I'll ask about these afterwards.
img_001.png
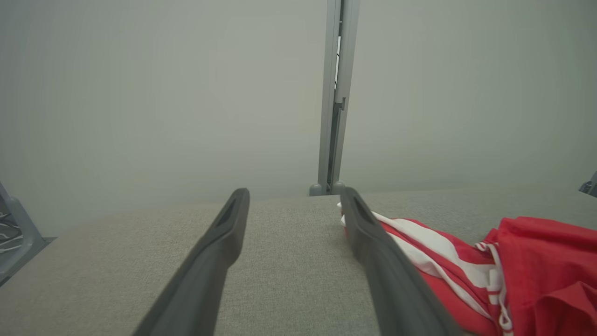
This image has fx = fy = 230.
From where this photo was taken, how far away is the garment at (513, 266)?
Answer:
192 mm
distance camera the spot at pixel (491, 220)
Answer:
357 mm
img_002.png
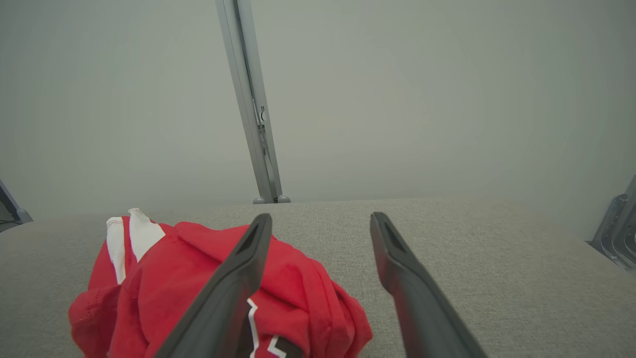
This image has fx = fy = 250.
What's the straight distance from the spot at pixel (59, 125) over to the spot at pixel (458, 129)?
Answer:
1125 mm
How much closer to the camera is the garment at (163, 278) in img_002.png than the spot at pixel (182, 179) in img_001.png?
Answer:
509 mm
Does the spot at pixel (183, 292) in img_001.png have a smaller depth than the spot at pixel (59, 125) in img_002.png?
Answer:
yes
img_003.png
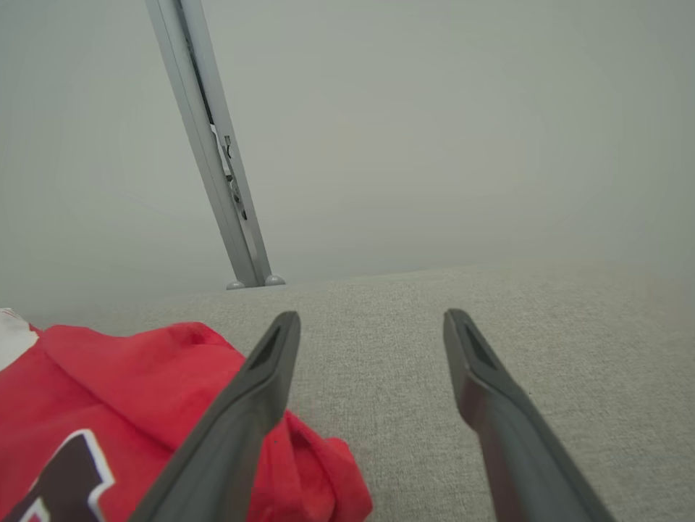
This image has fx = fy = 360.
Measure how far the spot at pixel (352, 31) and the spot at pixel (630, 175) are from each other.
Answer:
508 mm
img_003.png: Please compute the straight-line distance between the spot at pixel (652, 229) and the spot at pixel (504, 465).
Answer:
773 mm
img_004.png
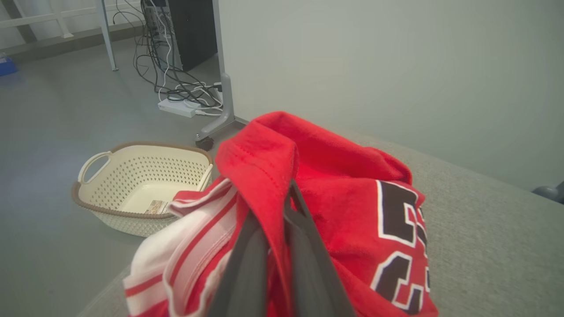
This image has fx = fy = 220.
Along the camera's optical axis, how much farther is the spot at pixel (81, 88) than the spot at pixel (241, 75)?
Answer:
510 mm
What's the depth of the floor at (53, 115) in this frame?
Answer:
1015 mm
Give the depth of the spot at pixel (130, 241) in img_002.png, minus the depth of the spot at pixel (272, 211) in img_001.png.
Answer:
-112 mm
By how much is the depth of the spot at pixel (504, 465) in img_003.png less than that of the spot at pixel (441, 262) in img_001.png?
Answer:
168 mm
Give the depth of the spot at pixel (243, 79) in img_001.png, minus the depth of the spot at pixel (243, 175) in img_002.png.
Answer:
-159 mm
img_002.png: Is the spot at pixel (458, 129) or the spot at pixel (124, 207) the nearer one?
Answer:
the spot at pixel (458, 129)
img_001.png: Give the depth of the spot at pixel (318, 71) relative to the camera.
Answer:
576 mm
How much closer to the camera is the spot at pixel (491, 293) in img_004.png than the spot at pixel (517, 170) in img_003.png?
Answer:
447 mm
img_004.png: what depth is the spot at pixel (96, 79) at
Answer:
1343 mm
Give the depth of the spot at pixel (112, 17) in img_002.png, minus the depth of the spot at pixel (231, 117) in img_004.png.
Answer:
-305 mm
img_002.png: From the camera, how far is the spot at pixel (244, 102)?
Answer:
631 mm
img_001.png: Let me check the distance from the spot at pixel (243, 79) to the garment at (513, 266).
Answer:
592 mm
